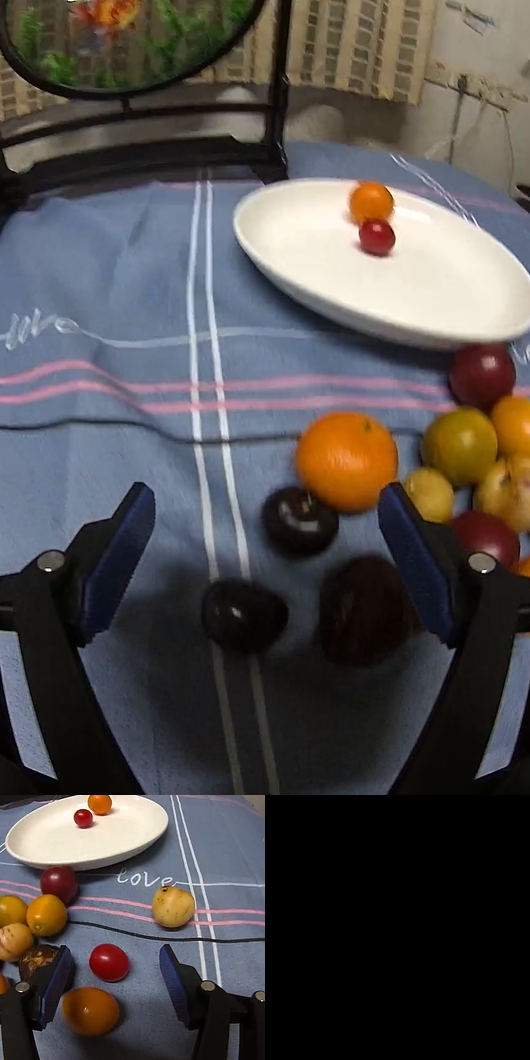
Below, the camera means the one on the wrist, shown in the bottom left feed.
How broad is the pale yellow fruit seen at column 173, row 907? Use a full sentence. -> Side to side, the width of the pale yellow fruit seen at column 173, row 907 is about 3.8 centimetres.
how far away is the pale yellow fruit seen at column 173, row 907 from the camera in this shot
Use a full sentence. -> The distance from the camera to the pale yellow fruit seen at column 173, row 907 is 15.6 centimetres.
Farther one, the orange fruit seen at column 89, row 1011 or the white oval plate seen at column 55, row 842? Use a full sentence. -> Of the pair the orange fruit seen at column 89, row 1011 and the white oval plate seen at column 55, row 842, the one farther out is the white oval plate.
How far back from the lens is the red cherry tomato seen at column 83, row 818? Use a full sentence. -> In this image, the depth of the red cherry tomato seen at column 83, row 818 is roughly 29.4 centimetres.
